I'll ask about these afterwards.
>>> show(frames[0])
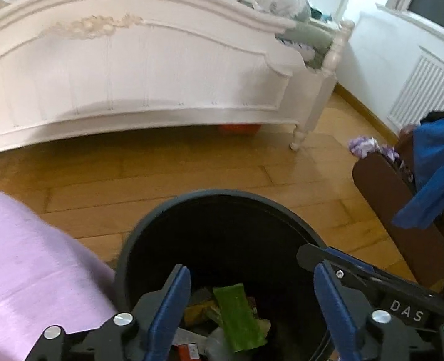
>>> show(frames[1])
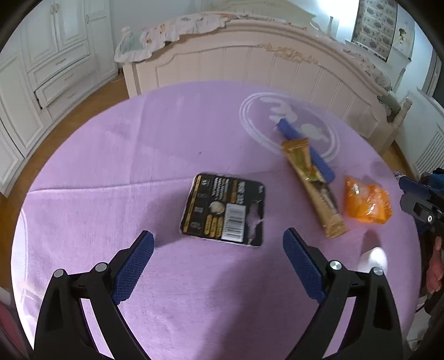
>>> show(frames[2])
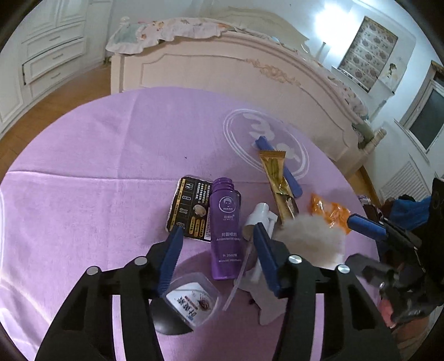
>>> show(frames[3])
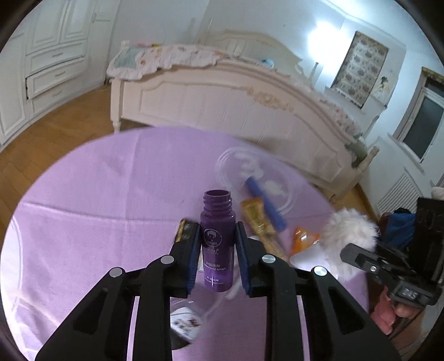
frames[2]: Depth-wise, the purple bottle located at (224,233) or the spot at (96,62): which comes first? the purple bottle located at (224,233)
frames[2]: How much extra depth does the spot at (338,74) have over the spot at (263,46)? 46.4 inches
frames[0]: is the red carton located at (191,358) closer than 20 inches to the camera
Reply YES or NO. YES
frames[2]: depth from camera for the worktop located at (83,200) 4.6 inches
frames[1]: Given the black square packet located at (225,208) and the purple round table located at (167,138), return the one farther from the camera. the purple round table
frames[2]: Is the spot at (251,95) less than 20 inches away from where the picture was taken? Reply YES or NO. NO
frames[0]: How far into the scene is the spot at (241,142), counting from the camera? 48.4 inches
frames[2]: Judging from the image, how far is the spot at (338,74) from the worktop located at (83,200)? 128.3 inches
